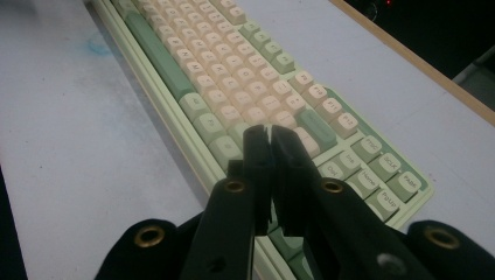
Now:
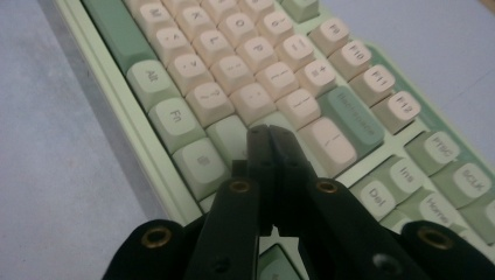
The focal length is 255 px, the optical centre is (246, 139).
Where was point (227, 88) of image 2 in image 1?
[239, 109]
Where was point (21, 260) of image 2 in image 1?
[117, 205]
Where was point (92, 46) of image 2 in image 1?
[158, 85]
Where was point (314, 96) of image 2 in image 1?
[292, 115]
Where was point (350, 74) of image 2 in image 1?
[315, 103]
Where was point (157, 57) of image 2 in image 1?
[196, 91]
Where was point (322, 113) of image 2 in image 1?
[298, 125]
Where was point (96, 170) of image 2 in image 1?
[157, 158]
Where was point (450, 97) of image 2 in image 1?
[391, 124]
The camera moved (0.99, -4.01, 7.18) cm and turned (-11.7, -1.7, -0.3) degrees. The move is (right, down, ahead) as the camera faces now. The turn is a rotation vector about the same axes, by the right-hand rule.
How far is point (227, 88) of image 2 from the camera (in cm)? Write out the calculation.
Same point in image 1: (239, 109)
Lens distortion: small
Corrected for the turn = (239, 109) rotated by (11.7, 1.7, 0.3) degrees = (247, 54)
Shift in y = 54 - 88 = -34 px
Pixels from centre = 54 - 139 = -85 px
Depth = (focal length · move down - pixels from centre · move ahead) / shift = (255 · (-4.01) - (-85) · 7.18) / (-34) = (-1022.55 - (-610.3)) / (-34) = -412.25 / (-34) = 12.1 cm
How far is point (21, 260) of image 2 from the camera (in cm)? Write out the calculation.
Same point in image 1: (117, 205)
Lens distortion: small
Corrected for the turn = (117, 205) rotated by (11.7, 1.7, 0.3) degrees = (130, 150)
Shift in y = 150 - 260 = -110 px
Pixels from centre = 150 - 139 = 11 px
Depth = (focal length · move down - pixels from centre · move ahead) / shift = (255 · (-4.01) - 11 · 7.18) / (-110) = (-1022.55 - 78.98) / (-110) = -1101.53 / (-110) = 10.0 cm
